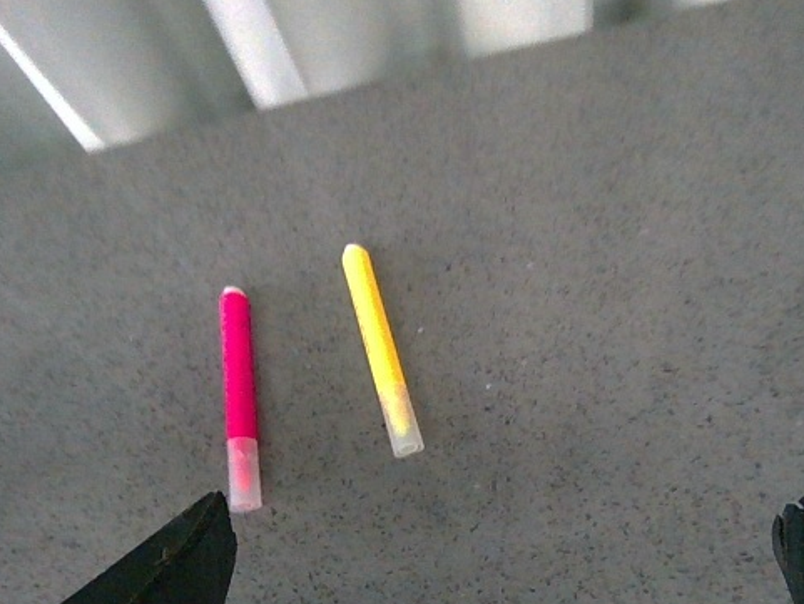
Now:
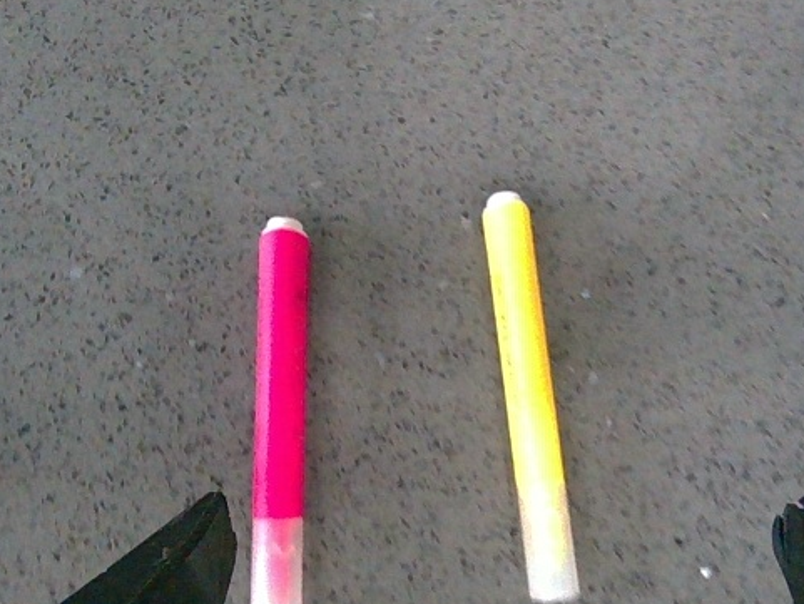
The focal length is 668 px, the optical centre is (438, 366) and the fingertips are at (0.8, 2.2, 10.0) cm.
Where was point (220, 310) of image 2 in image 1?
[203, 347]
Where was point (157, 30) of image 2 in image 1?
[158, 218]
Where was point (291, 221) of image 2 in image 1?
[235, 289]
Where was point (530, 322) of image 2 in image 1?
[372, 305]
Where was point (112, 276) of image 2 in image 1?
[144, 345]
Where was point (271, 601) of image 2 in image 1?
[239, 484]
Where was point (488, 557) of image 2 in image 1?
[370, 442]
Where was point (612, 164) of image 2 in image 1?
[417, 219]
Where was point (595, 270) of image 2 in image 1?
[415, 276]
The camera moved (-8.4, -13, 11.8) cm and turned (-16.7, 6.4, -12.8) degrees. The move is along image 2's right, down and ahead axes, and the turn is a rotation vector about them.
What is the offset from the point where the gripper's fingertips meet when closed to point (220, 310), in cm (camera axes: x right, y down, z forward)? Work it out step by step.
In image 1: (203, 347)
Lens distortion: small
Corrected for the turn = (203, 347) rotated by (16.7, -6.4, 12.8) degrees = (131, 72)
Parallax in y = 72 - 310 = -238 px
Pixels from centre = 72 - 366 = -294 px
Depth = (focal length * move down - pixels from centre * move ahead) / parallax = (668 * (-13) - (-294) * 11.8) / (-238) = (-8684 - (-3469.2)) / (-238) = -5214.8 / (-238) = 21.9 cm
Right of the camera = (x - centre x) * depth / focal length = (220 - 438) * 21.9 / 668 = -7.1 cm
Down from the camera = (y - centre y) * depth / focal length = (310 - 366) * 21.9 / 668 = -1.8 cm
From the fingertips = (right, down, depth) - fingertips = (-7.1, -1.8, 21.9) - (0.8, 2.2, 10.0) = (-7.9, -4.0, 11.9) cm
Between the fingers? no
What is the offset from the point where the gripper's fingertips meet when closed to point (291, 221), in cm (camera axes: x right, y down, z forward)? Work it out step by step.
In image 1: (235, 289)
Lens distortion: small
Corrected for the turn = (235, 289) rotated by (16.7, -6.4, 12.8) degrees = (176, 12)
Parallax in y = 12 - 221 = -209 px
Pixels from centre = 12 - 366 = -354 px
Depth = (focal length * move down - pixels from centre * move ahead) / parallax = (668 * (-13) - (-354) * 11.8) / (-209) = (-8684 - (-4177.2)) / (-209) = -4506.8 / (-209) = 21.6 cm
Right of the camera = (x - centre x) * depth / focal length = (291 - 438) * 21.6 / 668 = -4.8 cm
Down from the camera = (y - centre y) * depth / focal length = (221 - 366) * 21.6 / 668 = -4.7 cm
From the fingertips = (right, down, depth) - fingertips = (-4.8, -4.7, 21.6) - (0.8, 2.2, 10.0) = (-5.6, -6.9, 11.6) cm
Between the fingers? no
